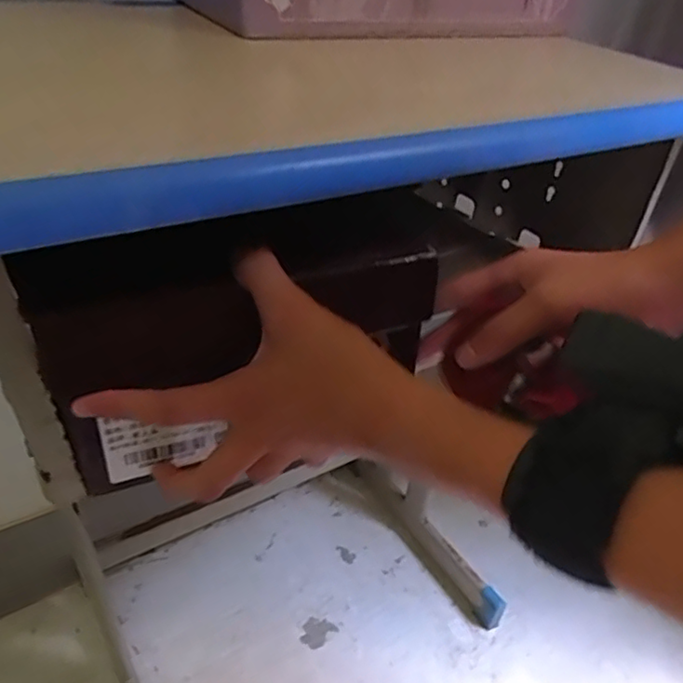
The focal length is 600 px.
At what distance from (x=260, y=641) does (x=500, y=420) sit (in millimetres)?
733

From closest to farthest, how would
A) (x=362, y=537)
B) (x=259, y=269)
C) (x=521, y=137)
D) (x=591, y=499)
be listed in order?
1. (x=591, y=499)
2. (x=259, y=269)
3. (x=521, y=137)
4. (x=362, y=537)

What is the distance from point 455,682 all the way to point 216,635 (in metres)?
0.338

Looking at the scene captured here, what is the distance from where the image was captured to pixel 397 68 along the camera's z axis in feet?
1.748

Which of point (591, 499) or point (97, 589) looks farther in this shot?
point (97, 589)

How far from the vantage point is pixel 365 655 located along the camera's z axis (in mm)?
811

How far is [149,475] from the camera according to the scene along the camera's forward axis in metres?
0.332

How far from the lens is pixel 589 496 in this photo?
18.2cm

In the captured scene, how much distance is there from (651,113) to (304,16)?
0.255 m

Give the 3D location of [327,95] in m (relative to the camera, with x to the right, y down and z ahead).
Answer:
(-0.011, -0.200, 0.511)

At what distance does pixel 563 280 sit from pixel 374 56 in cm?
30.3

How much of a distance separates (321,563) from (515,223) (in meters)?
0.593

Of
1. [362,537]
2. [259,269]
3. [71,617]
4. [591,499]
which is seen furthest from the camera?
[362,537]

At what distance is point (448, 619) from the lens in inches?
33.82

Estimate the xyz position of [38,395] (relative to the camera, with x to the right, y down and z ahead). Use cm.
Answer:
(-14.3, 2.7, 28.8)

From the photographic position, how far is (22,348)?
0.272m

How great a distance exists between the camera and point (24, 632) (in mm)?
805

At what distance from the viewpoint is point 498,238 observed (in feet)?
2.170

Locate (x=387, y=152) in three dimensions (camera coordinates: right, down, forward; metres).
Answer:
(0.023, -0.090, 0.298)

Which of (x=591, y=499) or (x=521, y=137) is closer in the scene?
(x=591, y=499)

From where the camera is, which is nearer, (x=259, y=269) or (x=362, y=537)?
(x=259, y=269)

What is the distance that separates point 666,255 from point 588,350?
12.1 cm

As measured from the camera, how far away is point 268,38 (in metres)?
0.460
